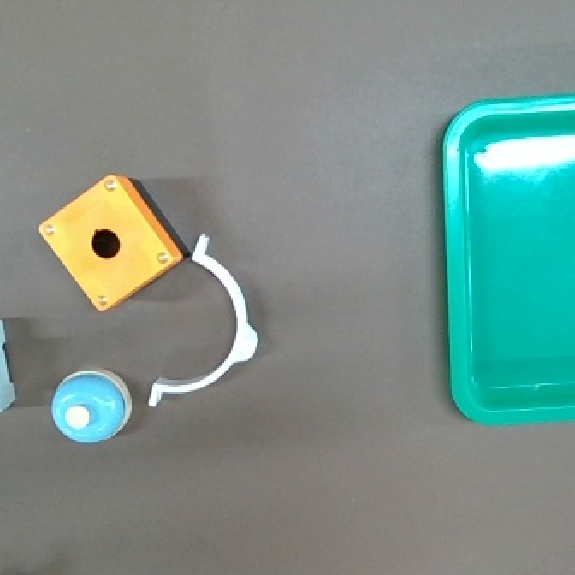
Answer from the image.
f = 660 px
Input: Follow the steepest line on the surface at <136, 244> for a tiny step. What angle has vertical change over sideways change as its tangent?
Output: ~2 degrees
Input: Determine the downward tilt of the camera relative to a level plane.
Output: ~82 degrees
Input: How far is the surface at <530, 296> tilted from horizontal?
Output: ~0 degrees
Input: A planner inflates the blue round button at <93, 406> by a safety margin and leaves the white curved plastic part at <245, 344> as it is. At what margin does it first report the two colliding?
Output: ~16 millimeters
